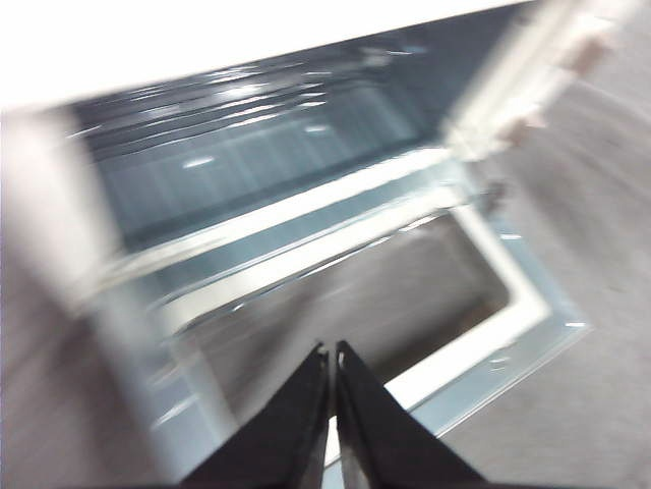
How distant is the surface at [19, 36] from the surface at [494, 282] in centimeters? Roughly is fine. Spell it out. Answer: thirty-six centimetres
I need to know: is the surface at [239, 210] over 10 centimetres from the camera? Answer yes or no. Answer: yes
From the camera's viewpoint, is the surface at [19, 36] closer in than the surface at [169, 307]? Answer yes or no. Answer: yes
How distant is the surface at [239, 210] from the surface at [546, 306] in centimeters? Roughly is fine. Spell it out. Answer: twenty-four centimetres
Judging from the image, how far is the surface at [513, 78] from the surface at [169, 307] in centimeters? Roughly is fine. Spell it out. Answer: twenty-seven centimetres
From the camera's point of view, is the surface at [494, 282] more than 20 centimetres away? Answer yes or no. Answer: yes
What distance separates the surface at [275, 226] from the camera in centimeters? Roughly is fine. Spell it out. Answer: thirty-two centimetres
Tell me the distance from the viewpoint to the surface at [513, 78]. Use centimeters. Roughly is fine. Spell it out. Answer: thirty centimetres
